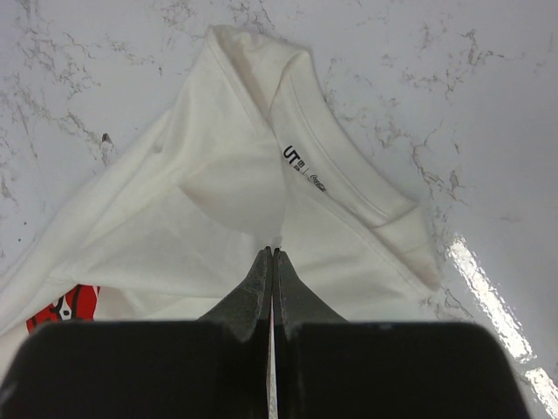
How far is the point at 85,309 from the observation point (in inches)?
14.05

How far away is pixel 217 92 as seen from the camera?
0.282 metres

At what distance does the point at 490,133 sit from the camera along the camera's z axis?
0.220m

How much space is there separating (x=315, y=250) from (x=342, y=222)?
0.030 m

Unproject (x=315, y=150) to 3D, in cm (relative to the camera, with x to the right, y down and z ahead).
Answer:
(3.0, -4.7, 26.7)

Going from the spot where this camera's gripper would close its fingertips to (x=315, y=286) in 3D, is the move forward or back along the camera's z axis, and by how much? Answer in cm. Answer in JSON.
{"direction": "forward", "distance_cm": 11.4}

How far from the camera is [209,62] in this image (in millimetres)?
282

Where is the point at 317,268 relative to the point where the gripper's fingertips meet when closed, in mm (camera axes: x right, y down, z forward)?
(33, 24, 114)

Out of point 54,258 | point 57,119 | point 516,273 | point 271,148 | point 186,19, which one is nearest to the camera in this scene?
point 516,273

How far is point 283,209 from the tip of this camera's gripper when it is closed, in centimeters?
12.7

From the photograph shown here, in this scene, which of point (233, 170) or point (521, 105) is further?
point (233, 170)

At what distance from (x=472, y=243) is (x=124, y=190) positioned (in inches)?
11.60

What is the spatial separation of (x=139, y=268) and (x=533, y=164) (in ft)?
1.058

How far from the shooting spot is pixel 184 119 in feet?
0.954

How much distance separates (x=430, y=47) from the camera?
0.237m

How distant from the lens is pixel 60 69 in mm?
397

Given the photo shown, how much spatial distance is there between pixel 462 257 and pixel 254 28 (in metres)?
0.247

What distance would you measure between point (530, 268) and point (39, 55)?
0.543 m

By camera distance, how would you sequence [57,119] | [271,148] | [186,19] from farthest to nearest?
[57,119] > [186,19] > [271,148]

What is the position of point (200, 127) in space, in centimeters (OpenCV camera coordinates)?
(-6.6, -7.0, 28.9)

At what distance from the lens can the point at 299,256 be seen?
269 mm

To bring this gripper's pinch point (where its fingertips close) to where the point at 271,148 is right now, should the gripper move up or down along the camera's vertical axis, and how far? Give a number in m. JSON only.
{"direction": "up", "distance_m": 0.071}

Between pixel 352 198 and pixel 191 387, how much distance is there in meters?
0.234

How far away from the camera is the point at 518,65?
215 mm

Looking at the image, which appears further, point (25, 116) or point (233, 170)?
point (25, 116)

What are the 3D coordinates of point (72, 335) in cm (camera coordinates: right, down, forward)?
(-2.0, 1.2, 3.3)
